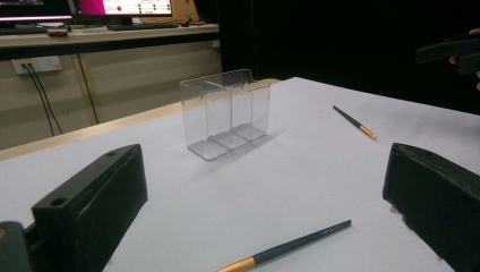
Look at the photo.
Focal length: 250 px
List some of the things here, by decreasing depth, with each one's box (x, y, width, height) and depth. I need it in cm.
- black keyboard: [106, 23, 73, 8]; 159.8 cm
- black keyboard: [0, 27, 48, 8]; 116.8 cm
- white power outlet: [11, 56, 50, 19]; 112.9 cm
- clear plastic organizer: [180, 69, 91, 92]; 32.9 cm

